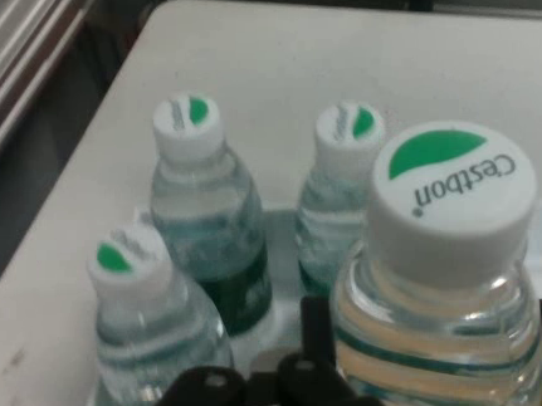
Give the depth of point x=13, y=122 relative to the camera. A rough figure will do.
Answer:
78 centimetres
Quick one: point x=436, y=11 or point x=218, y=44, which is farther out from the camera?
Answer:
Point x=436, y=11
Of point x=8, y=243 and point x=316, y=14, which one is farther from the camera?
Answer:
Point x=8, y=243
